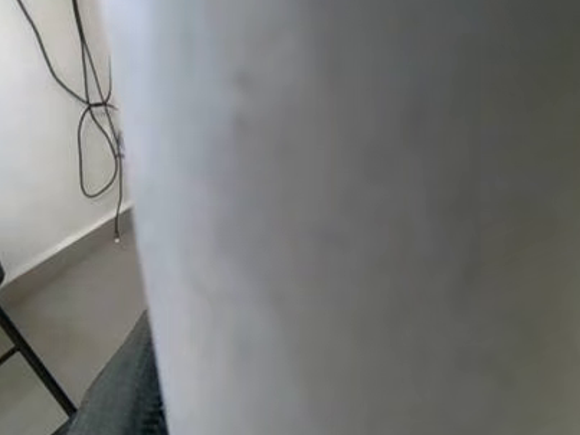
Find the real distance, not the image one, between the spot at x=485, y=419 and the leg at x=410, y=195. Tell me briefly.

I get 0.024 meters.

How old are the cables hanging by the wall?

The photo can't tell me how old the cables are.

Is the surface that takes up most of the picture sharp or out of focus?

Out of focus

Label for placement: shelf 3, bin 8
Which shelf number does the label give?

The label gives shelf 3.

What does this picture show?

A large, blurry grey surface fills most of the view, with dark cables hanging by a pale wall, a grey floor and some dark fabric at the left.

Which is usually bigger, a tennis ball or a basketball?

A basketball

